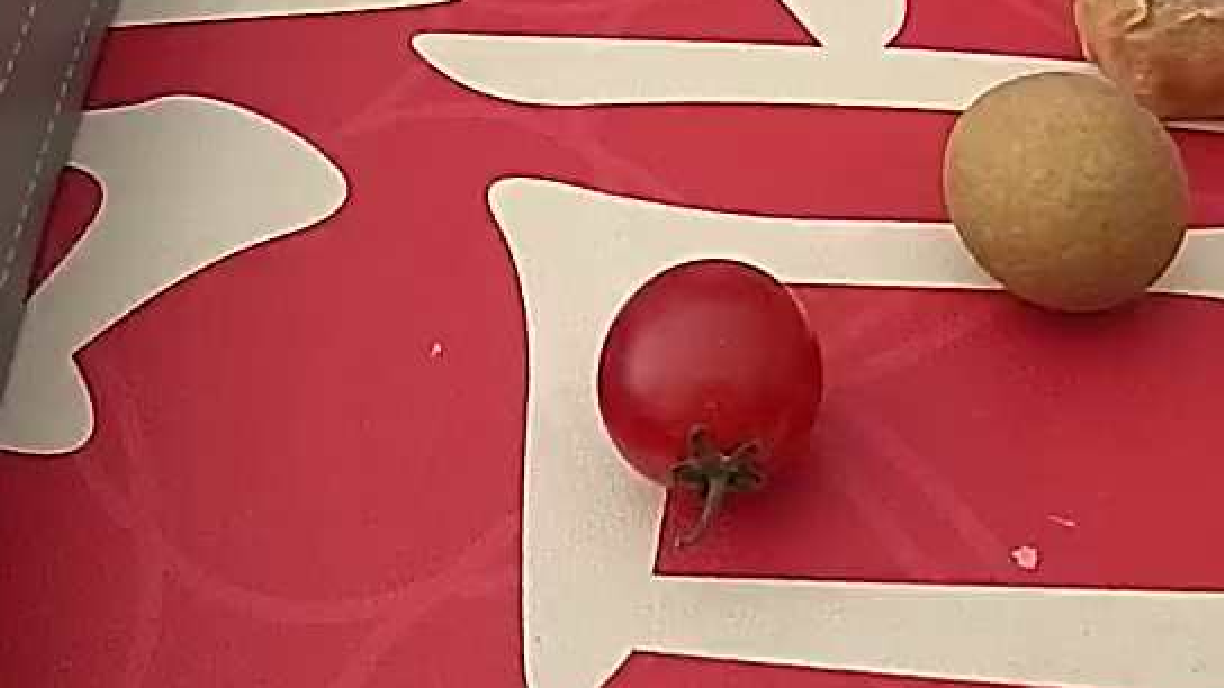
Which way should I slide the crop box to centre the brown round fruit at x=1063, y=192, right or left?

right

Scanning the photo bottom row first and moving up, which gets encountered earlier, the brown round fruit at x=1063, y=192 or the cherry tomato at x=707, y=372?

the cherry tomato

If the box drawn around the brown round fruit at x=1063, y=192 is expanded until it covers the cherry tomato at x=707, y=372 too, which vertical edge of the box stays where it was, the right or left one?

right

